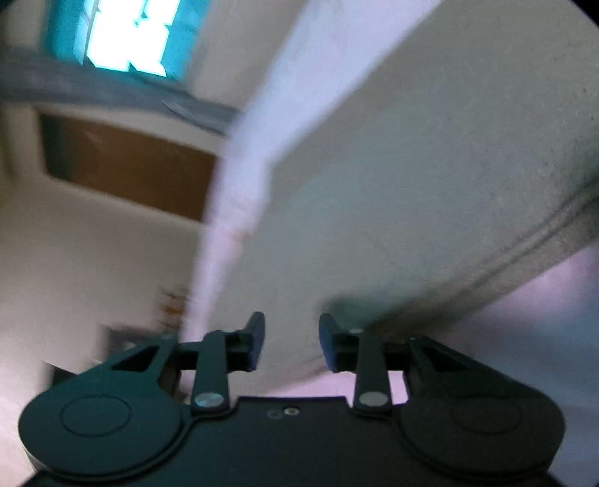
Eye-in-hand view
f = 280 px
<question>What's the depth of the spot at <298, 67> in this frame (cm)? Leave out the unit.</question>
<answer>47.1</answer>
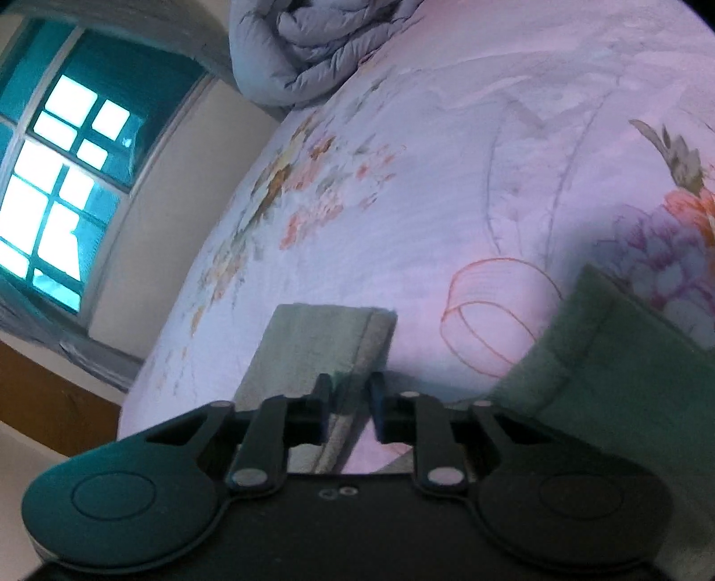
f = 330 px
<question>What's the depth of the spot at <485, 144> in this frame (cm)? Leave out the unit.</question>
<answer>16.5</answer>
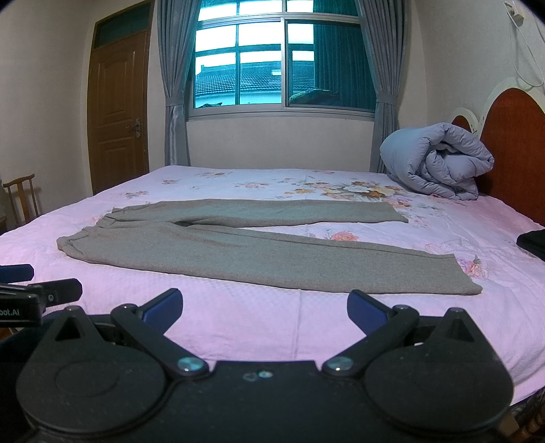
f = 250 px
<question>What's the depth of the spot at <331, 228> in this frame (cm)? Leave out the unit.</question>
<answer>56.8</answer>
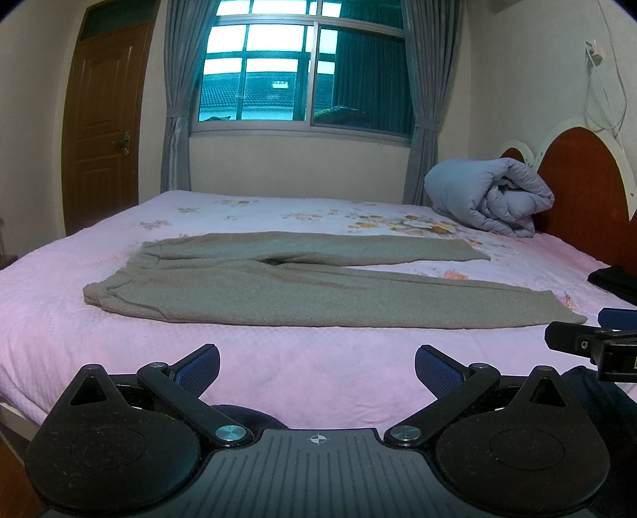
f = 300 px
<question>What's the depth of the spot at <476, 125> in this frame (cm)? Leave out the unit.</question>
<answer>174.7</answer>
